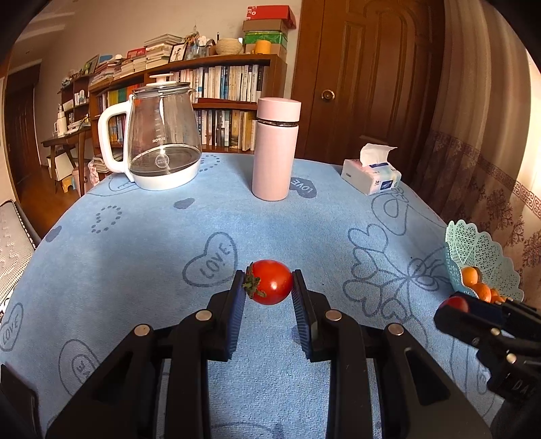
| breadth of the pink flask | 2.4 in |
| the white handle at (124, 107) to the red tomato at (267, 284) dist | 14.3 in |
| the red tomato at (267, 284) range from camera | 4.2 in |
